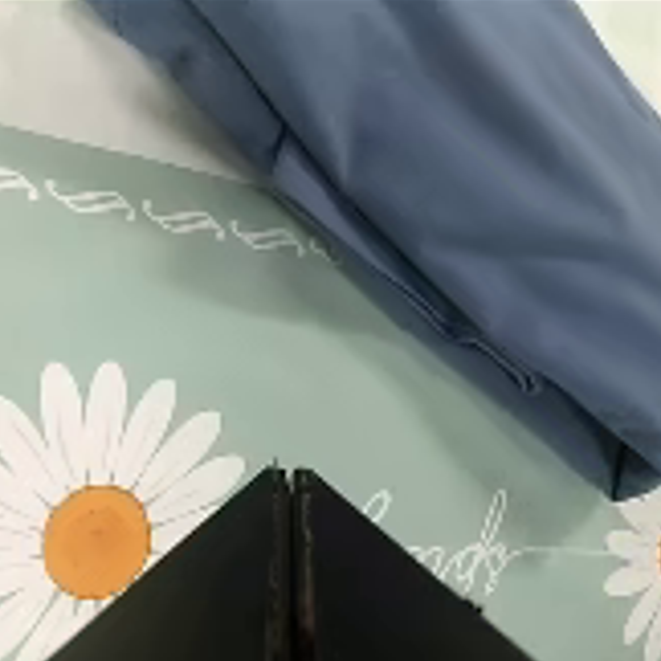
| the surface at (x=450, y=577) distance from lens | 40.5 centimeters. |
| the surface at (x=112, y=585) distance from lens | 32.2 centimeters. |
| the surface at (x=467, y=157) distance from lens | 34.9 centimeters. |
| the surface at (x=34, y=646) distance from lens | 30.6 centimeters. |
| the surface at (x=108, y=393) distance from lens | 32.6 centimeters. |
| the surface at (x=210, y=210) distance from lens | 35.1 centimeters. |
